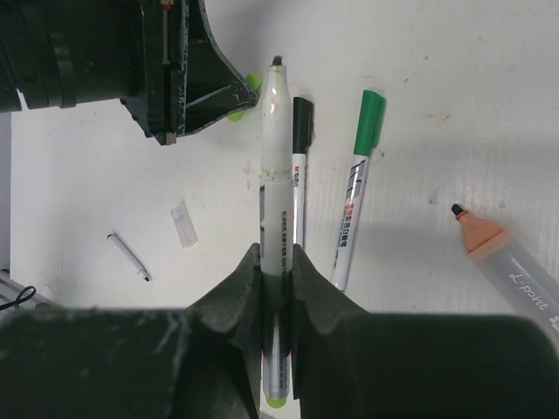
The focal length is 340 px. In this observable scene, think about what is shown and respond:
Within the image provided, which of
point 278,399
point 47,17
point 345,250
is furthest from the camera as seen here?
point 345,250

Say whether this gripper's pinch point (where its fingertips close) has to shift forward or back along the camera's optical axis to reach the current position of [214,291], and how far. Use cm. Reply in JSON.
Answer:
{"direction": "back", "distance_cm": 5.7}

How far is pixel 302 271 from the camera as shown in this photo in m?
0.109

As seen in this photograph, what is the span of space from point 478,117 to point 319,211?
11.5 centimetres

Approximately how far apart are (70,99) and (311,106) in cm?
15.1

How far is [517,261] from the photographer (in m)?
0.171

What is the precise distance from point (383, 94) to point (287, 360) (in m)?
0.175

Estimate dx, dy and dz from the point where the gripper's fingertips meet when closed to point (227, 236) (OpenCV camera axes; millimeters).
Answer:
(-46, 4, 152)

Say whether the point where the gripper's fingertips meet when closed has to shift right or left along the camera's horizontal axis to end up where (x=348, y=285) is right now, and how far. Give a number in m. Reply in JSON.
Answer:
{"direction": "right", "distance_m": 0.049}

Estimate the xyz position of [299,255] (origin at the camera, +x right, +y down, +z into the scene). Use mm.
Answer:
(7, 16, 127)

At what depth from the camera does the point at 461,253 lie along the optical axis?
7.75 inches

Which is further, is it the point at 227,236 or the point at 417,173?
the point at 227,236

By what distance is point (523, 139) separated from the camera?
7.05 inches

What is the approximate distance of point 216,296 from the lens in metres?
0.088

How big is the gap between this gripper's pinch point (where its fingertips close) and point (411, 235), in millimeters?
105

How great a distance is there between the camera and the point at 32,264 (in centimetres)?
54.7

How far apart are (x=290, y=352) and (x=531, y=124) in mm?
170

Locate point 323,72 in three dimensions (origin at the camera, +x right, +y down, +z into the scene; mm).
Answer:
(31, -101, 245)

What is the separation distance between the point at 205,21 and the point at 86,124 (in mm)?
329

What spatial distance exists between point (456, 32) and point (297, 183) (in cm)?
13.4

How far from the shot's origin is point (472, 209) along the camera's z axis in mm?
193

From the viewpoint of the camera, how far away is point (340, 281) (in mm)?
233

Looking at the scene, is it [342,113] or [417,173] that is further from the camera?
[342,113]

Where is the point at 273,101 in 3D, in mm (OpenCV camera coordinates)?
(-2, -28, 85)

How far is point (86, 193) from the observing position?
0.441m

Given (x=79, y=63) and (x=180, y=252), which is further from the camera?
(x=180, y=252)

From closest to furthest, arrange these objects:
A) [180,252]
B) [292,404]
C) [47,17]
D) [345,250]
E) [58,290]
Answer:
[47,17] → [345,250] → [292,404] → [180,252] → [58,290]
